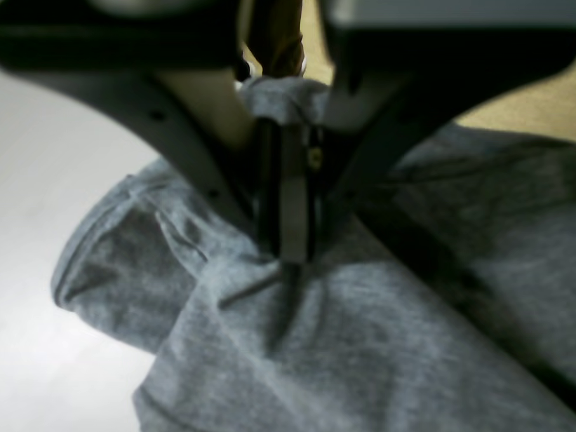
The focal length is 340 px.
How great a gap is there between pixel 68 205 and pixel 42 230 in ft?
0.069

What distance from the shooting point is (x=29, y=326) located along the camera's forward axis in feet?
0.615

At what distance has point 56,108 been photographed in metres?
0.235

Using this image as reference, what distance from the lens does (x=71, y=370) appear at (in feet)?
0.581

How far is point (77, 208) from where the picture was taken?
207 mm

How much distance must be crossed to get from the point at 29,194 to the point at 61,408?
129 mm

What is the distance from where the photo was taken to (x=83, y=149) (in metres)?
0.221

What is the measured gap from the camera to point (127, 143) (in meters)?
0.218

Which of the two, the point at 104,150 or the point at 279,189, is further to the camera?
the point at 104,150

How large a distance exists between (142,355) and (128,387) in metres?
0.015

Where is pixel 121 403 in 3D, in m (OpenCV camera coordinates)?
(-0.082, 0.092, 0.169)

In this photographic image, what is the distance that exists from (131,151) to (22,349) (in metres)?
0.125

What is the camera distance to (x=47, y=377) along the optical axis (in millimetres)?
177

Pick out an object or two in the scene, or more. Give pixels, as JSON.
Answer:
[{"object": "soft heather-grey cotton T-shirt", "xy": [383, 342]}]

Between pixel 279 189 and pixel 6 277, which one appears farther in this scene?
pixel 6 277

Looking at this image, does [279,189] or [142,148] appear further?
[142,148]

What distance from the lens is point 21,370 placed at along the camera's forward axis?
0.180m

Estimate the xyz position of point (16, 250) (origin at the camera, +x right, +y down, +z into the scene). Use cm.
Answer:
(-16.2, 2.1, 20.4)
